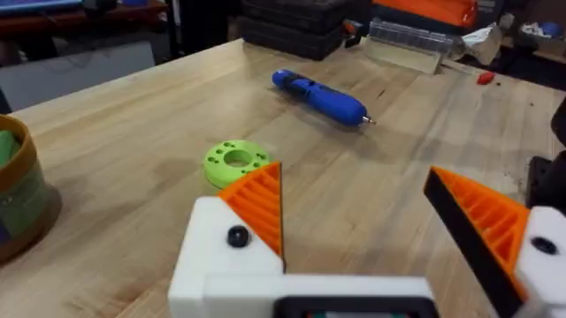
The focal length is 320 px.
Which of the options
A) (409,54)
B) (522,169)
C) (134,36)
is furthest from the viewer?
(134,36)

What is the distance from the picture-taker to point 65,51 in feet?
4.412

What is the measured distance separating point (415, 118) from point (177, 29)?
7.926 feet

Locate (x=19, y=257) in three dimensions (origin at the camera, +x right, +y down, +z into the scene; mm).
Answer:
(-253, 92, 311)

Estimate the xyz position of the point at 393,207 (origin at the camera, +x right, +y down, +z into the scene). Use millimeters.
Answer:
(143, 57, 410)

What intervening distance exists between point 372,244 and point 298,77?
36.5 centimetres

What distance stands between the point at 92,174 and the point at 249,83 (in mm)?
354

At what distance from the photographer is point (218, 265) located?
0.128m

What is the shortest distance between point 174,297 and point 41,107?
1.816ft

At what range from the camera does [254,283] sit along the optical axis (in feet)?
0.378

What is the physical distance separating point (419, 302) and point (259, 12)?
804mm

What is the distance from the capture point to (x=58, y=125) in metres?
0.488

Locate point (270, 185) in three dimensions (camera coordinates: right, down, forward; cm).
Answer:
(-0.6, 1.3, 18.2)

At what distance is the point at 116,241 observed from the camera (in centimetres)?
33.5

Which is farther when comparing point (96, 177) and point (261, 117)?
point (261, 117)

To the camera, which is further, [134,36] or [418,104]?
[134,36]

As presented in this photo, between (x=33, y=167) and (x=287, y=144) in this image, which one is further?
(x=287, y=144)

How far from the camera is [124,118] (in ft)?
1.699

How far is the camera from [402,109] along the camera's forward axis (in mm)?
626

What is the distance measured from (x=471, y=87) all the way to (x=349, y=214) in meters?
0.552

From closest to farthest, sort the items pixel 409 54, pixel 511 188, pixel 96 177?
pixel 96 177, pixel 511 188, pixel 409 54

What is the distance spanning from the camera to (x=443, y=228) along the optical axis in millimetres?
389

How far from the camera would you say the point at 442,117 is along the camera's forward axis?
2.023ft
